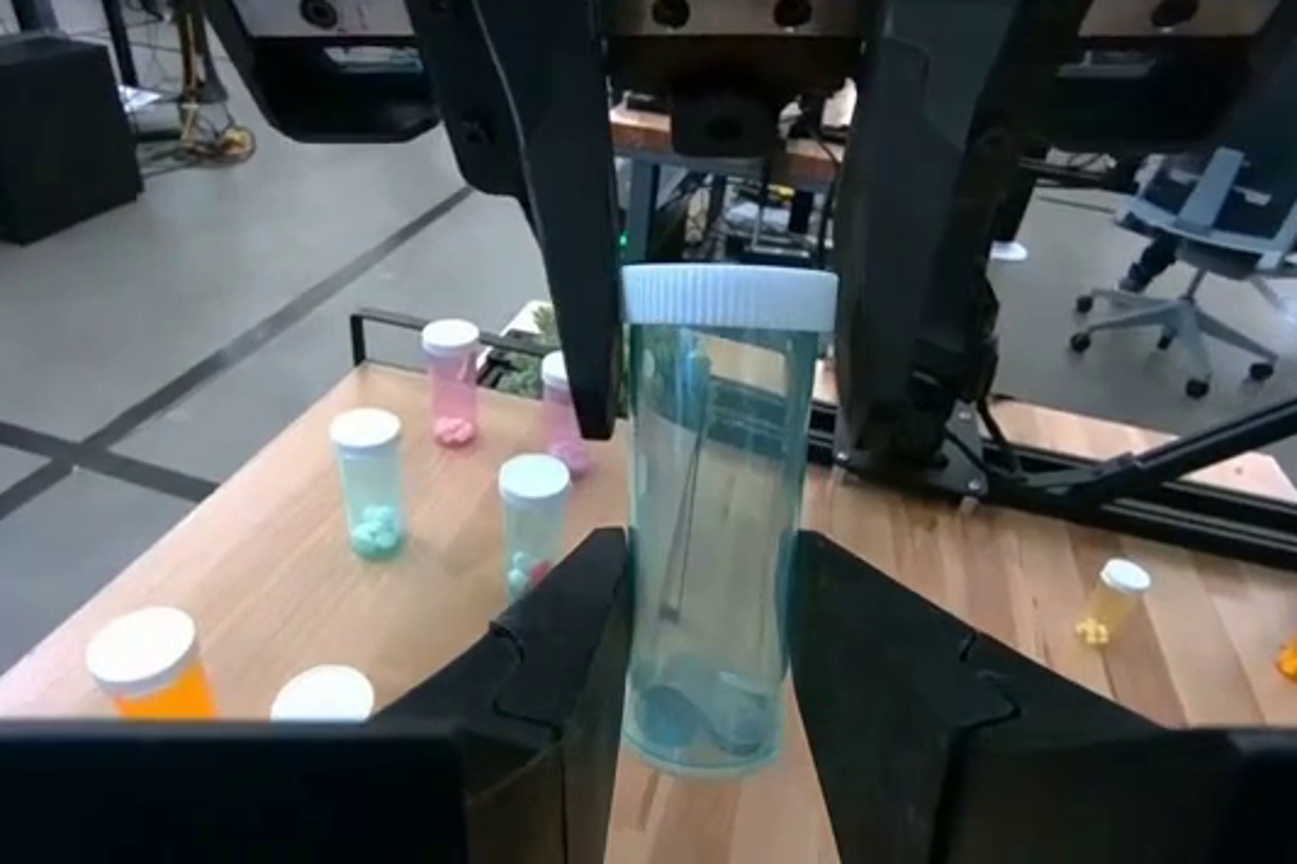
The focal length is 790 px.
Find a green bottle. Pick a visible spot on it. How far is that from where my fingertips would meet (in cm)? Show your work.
Where the fingertips would meet: at (720, 570), depth ≈ 11.0 cm
Green bottle: at (711, 514), depth ≈ 9.8 cm
Ahead = object depth - fingertip depth = 9.8 - 11.0 = -1.2 cm
Right of the fingertips ≈ -0.2 cm
Down from the fingertips ≈ -0.9 cm
Total distance = √(ahead² + right² + down²) = √((-1.2)² + (-0.2)² + (-0.9)²) = 1.5 cm
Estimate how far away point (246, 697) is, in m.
0.278
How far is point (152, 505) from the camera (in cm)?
172.9
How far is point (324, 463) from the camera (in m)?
0.387
